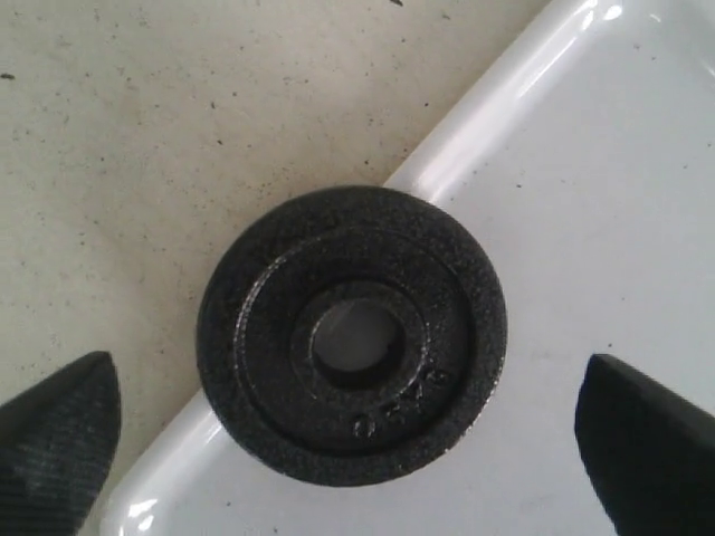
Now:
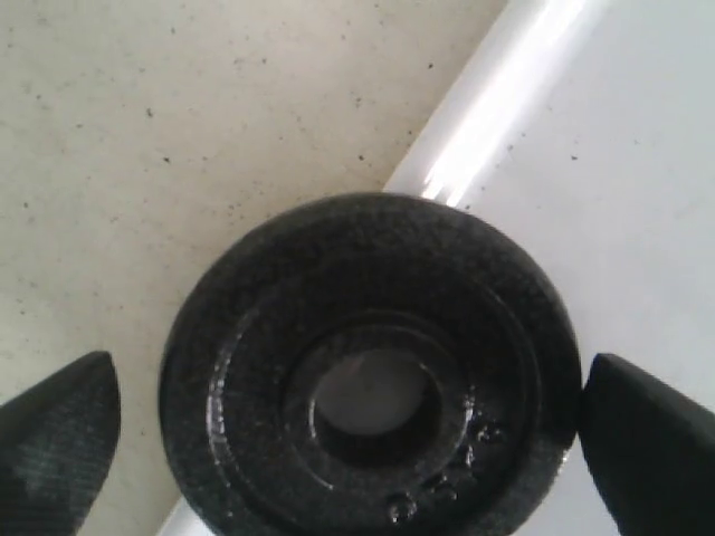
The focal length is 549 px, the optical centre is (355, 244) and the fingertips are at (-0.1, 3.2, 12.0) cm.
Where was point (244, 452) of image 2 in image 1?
[254, 365]
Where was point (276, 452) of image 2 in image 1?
[278, 368]
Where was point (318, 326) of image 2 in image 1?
[326, 276]
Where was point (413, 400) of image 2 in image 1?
[383, 348]
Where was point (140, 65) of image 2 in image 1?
[211, 69]
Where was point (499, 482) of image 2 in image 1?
[437, 414]
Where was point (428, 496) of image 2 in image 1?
[384, 418]
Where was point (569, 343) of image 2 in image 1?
[500, 313]
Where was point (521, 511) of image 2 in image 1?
[451, 438]
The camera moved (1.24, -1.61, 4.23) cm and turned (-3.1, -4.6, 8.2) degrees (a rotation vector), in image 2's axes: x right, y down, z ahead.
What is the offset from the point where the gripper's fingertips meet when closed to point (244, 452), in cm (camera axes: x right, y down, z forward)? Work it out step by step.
In image 1: (254, 365)
Lens distortion: small
Corrected for the turn = (254, 365) rotated by (3.1, 4.6, -8.2) degrees = (315, 343)
Shift in y = 343 - 452 = -109 px
Pixels from centre = 343 - 244 = 99 px
Depth = (focal length * move down - pixels from centre * move ahead) / shift = (549 * (-1.61) - 99 * 4.23) / (-109) = (-883.89 - 418.77) / (-109) = -1302.66 / (-109) = 12.0 cm
Right of the camera = (x - centre x) * depth / focal length = (244 - 355) * 12.0 / 549 = -2.4 cm
Down from the camera = (y - centre y) * depth / focal length = (452 - 244) * 12.0 / 549 = 4.5 cm
From the fingertips = (right, down, depth) - fingertips = (-2.4, 4.5, 12.0) - (-0.1, 3.2, 12.0) = (-2.3, 1.3, 0.0) cm
Would the fingertips close on that exact spot? maybe
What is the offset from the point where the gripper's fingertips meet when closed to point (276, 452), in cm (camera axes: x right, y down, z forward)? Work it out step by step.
In image 1: (278, 368)
Lens distortion: small
Corrected for the turn = (278, 368) rotated by (3.1, 4.6, -8.2) degrees = (339, 343)
Shift in y = 343 - 452 = -109 px
Pixels from centre = 343 - 244 = 99 px
Depth = (focal length * move down - pixels from centre * move ahead) / shift = (549 * (-1.61) - 99 * 4.23) / (-109) = (-883.89 - 418.77) / (-109) = -1302.66 / (-109) = 12.0 cm
Right of the camera = (x - centre x) * depth / focal length = (276 - 355) * 12.0 / 549 = -1.7 cm
Down from the camera = (y - centre y) * depth / focal length = (452 - 244) * 12.0 / 549 = 4.5 cm
From the fingertips = (right, down, depth) - fingertips = (-1.7, 4.5, 12.0) - (-0.1, 3.2, 12.0) = (-1.6, 1.3, 0.0) cm
Would the fingertips close on that exact spot? maybe
